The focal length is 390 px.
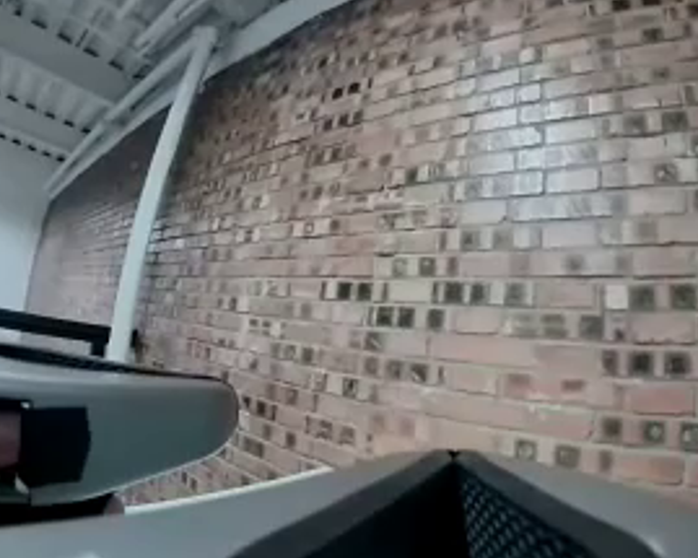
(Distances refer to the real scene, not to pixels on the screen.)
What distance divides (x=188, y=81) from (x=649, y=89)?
205.6 cm

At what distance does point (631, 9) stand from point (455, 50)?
0.488m

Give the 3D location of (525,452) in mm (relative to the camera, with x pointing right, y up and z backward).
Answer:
(319, -340, -664)

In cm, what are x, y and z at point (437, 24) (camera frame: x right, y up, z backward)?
(23.3, 77.9, -104.4)

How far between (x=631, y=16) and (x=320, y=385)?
122.0 centimetres

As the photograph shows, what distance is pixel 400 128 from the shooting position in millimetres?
1044

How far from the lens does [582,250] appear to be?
657 millimetres

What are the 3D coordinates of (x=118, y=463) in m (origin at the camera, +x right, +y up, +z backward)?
(-0.075, -0.057, -0.118)

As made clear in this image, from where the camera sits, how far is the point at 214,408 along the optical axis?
145mm

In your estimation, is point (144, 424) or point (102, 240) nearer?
point (144, 424)

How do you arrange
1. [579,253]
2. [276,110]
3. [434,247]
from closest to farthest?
[579,253] → [434,247] → [276,110]

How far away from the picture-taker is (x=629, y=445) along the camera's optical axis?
538 mm

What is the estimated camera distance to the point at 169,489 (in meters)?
1.552

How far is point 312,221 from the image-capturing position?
120.4cm

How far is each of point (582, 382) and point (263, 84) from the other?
5.508ft

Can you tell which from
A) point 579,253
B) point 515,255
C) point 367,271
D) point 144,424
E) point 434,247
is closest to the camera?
point 144,424

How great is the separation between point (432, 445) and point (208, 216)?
1.308m

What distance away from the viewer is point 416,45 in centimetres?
107.9

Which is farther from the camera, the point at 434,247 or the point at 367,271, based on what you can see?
the point at 367,271

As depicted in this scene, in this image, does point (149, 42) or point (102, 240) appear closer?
point (149, 42)

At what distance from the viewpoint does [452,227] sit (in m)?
0.868

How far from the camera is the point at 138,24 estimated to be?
2.238 m

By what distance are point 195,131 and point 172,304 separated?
91.7cm
